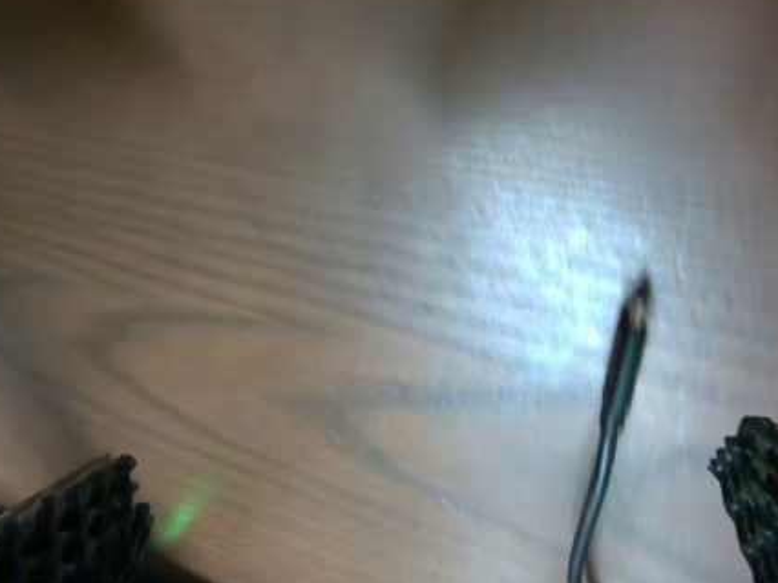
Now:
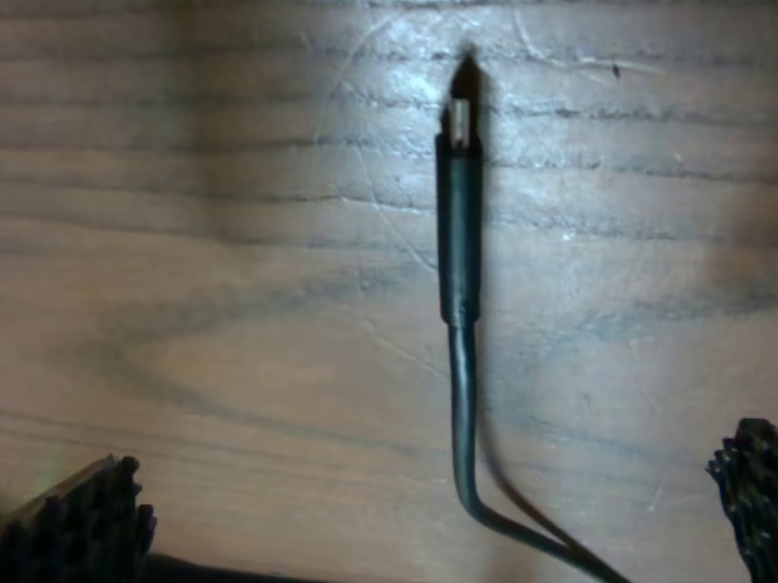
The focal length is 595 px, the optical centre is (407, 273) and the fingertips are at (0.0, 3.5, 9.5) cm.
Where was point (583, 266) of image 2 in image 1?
[690, 416]
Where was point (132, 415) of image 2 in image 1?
[319, 462]
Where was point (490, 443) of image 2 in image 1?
[591, 542]
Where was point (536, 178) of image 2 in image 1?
[670, 357]
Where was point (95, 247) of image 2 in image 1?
[370, 336]
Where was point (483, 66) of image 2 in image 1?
[653, 291]
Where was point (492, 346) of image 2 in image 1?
[618, 459]
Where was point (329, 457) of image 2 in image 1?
[460, 530]
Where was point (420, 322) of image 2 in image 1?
[569, 434]
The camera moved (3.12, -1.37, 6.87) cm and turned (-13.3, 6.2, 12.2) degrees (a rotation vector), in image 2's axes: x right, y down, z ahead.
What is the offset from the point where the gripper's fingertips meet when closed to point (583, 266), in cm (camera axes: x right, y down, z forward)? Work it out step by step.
In image 1: (690, 416)
Lens distortion: small
Corrected for the turn = (690, 416) rotated by (13.3, -6.2, -12.2) degrees = (619, 221)
Parallax in y = 221 - 266 = -45 px
Pixels from centre = 221 - 273 = -52 px
Depth = (focal length × move down - pixels from centre × move ahead) / parallax = (595 × (-1.37) - (-52) × 6.87) / (-45) = (-815.15 - (-357.24)) / (-45) = -457.91 / (-45) = 10.2 cm
Right of the camera = (x - centre x) × depth / focal length = (583 - 407) × 10.2 / 595 = 3.0 cm
Down from the camera = (y - centre y) × depth / focal length = (266 - 273) × 10.2 / 595 = -0.1 cm
Offset = (right, down, depth) - fingertips = (3.0, -0.1, 10.2) - (0.0, 3.5, 9.5) = (3.0, -3.6, 0.7) cm
Between the fingers? no
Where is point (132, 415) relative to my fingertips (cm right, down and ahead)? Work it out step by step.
In image 1: (319, 462)
Lens distortion: small
Corrected for the turn = (319, 462) rotated by (13.3, -6.2, -12.2) degrees = (285, 341)
Parallax in x = 285 - 132 = 153 px
Pixels from centre = 285 - 407 = -122 px
Depth = (focal length × move right - pixels from centre × move ahead) / parallax = (595 × 3.12 - (-122) × 6.87) / 153 = (1856.4 - (-838.14)) / 153 = 2694.54 / 153 = 17.6 cm
Right of the camera = (x - centre x) × depth / focal length = (132 - 407) × 17.6 / 595 = -8.1 cm
Down from the camera = (y - centre y) × depth / focal length = (415 - 273) × 17.6 / 595 = 4.2 cm
Offset = (right, down, depth) - fingertips = (-8.1, 4.2, 17.6) - (0.0, 3.5, 9.5) = (-8.1, 0.7, 8.1) cm
Between the fingers? no
